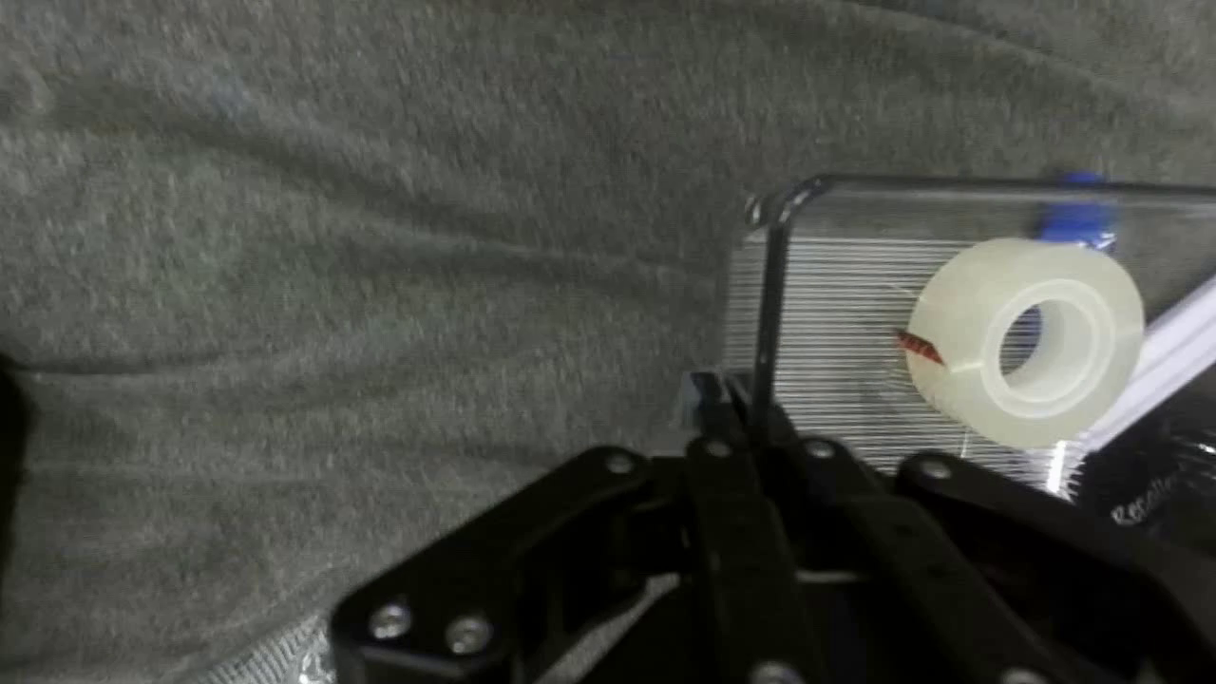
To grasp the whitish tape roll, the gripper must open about 6.3 cm.
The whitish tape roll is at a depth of 20.2 cm.
